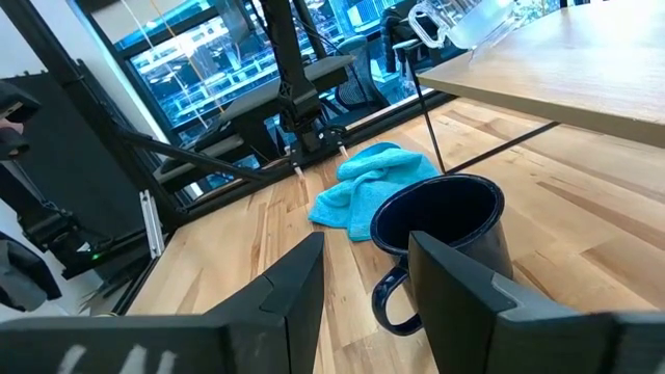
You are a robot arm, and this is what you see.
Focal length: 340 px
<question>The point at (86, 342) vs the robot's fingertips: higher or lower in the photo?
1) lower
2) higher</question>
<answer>1) lower</answer>
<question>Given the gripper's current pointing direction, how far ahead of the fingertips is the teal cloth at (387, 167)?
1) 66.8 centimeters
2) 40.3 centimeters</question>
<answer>2) 40.3 centimeters</answer>
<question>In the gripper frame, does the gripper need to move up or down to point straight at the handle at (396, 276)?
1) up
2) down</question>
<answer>2) down</answer>
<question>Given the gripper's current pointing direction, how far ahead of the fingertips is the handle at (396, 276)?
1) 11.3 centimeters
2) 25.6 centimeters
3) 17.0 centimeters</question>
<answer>1) 11.3 centimeters</answer>
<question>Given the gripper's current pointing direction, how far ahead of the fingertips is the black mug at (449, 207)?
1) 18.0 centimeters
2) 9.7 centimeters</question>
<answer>1) 18.0 centimeters</answer>
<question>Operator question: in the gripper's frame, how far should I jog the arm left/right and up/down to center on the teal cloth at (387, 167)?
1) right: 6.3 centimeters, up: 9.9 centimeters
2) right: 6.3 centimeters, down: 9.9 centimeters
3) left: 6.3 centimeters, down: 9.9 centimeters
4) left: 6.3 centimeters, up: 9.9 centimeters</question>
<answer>2) right: 6.3 centimeters, down: 9.9 centimeters</answer>
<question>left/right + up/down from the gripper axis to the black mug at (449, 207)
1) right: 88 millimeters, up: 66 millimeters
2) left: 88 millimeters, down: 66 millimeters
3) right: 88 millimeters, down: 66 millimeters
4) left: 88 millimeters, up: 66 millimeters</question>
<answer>3) right: 88 millimeters, down: 66 millimeters</answer>
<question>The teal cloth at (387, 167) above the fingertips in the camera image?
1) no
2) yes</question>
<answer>2) yes</answer>
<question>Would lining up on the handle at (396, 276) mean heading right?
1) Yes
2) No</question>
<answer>1) Yes</answer>
